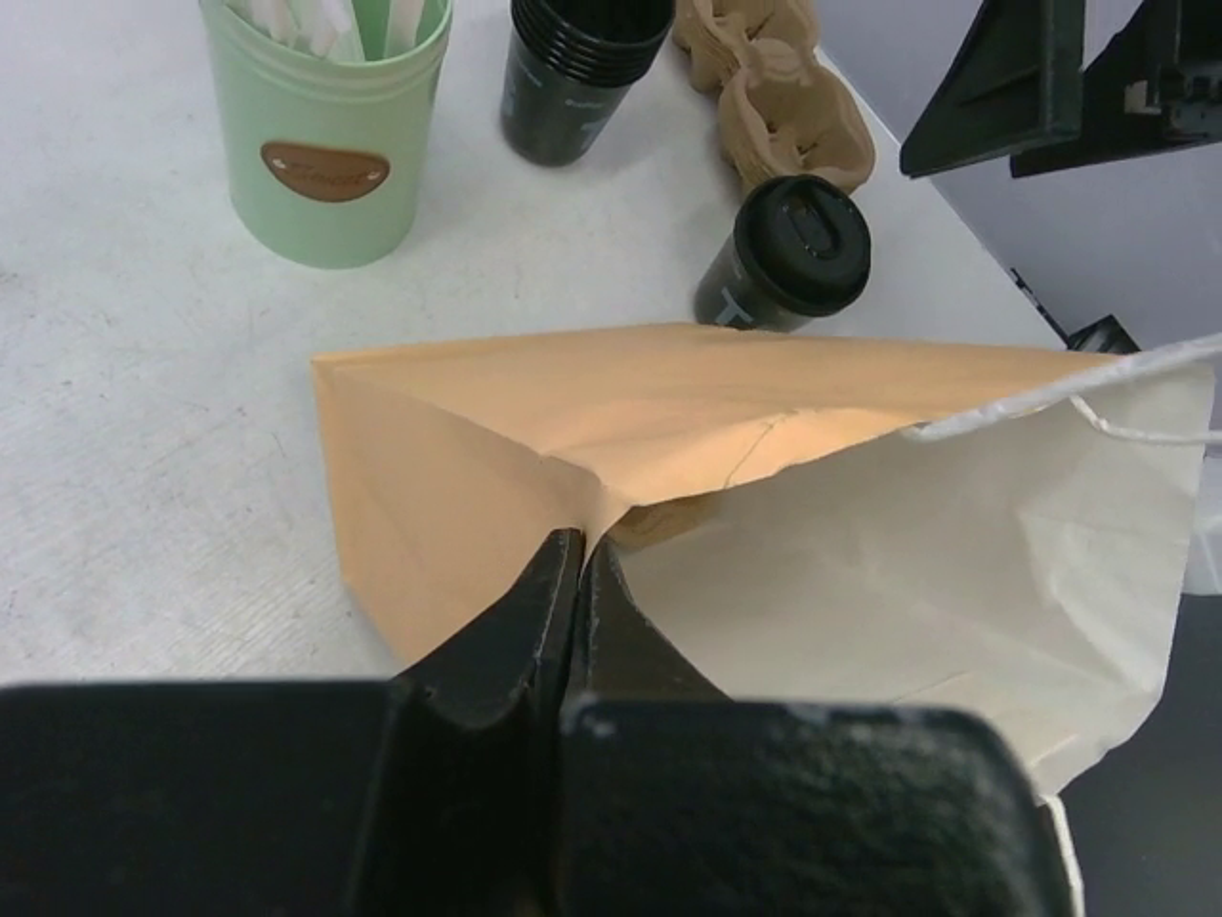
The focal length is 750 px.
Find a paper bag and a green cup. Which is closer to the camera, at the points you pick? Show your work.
Paper bag: at (927, 535), depth ≈ 28.3 cm
Green cup: at (325, 138), depth ≈ 33.7 cm
Depths: 28.3 < 33.7
Answer: paper bag
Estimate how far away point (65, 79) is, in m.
0.415
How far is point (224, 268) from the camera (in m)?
0.415
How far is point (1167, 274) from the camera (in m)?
0.611
